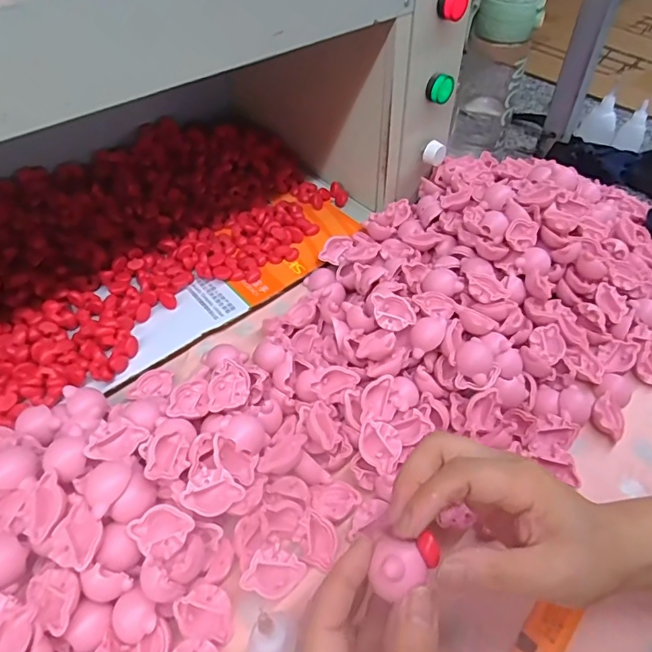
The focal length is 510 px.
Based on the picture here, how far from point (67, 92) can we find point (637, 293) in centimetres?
46.6

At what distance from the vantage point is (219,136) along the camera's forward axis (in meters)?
0.59

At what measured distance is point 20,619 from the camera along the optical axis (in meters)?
0.29

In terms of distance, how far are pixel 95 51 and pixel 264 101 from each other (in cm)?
35.9

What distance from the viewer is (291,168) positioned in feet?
1.90

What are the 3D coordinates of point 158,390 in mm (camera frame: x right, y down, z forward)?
(-131, 49, 407)

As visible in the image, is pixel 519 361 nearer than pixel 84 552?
No

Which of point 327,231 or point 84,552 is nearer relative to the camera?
point 84,552

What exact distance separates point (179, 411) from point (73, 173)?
369 millimetres

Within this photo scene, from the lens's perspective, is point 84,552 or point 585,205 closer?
point 84,552

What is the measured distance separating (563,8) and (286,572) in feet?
3.87

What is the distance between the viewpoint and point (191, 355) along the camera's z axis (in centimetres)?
44.1

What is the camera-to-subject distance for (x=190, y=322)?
17.72 inches

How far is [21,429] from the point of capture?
356 mm

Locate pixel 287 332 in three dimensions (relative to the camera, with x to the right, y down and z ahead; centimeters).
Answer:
(-3.3, 0.4, 43.8)

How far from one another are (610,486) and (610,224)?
244mm

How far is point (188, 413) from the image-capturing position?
35.9 cm

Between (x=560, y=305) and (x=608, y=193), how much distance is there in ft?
0.59

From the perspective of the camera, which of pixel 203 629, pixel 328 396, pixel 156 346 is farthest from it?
pixel 156 346

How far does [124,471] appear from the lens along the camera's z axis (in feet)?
1.05

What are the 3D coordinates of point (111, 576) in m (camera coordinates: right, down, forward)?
(-0.121, 0.140, 0.304)

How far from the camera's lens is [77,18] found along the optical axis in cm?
25.3

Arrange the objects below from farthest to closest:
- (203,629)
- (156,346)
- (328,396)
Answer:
(156,346)
(328,396)
(203,629)
